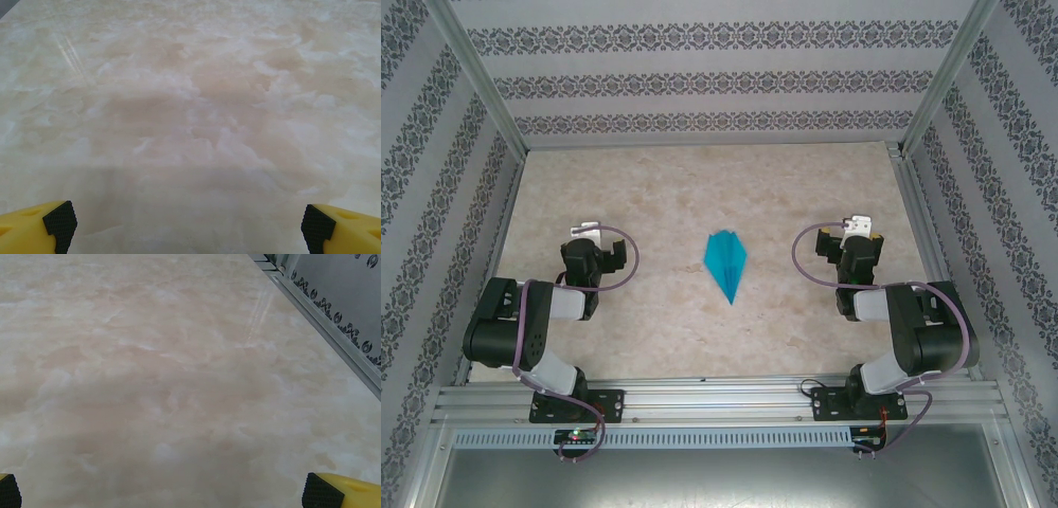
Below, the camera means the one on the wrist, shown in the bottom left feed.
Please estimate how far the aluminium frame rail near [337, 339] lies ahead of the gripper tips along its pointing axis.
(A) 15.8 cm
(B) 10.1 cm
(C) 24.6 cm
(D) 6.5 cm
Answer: C
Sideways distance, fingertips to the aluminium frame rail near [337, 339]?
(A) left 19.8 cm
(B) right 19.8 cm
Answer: B
